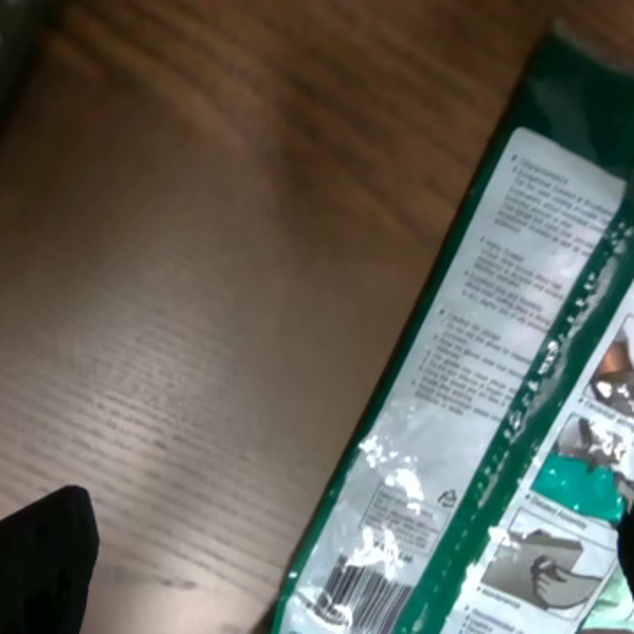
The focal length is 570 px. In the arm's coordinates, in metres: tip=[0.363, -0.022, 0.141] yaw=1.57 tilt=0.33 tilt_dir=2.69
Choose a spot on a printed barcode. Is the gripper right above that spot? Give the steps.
Printed barcode: pixel (363, 599)
Spot straight below the gripper: (299, 342)
Error right in the image ≈ 0.027 m
Error up in the image ≈ -0.115 m
Image right, in the arm's axes = (cos(yaw), sin(yaw)) = (cos(1.57), sin(1.57)) = (0.001, 1.000)
Image up, in the arm's axes = (-sin(yaw), cos(yaw)) = (-1.000, 0.001)
Move = error right × image right + error up × image up = 0.027 × (0.001, 1.000) + (-0.115) × (-1.000, 0.001) = (0.115, 0.027) m
New position = tip + move = (0.363, -0.022) + (0.115, 0.027) = (0.478, 0.005) m
Distance to move = √(0.115² + 0.027²) = 0.118 m
Lined up (within 0.02 m)? 0.118 ≥ 0.02, so no
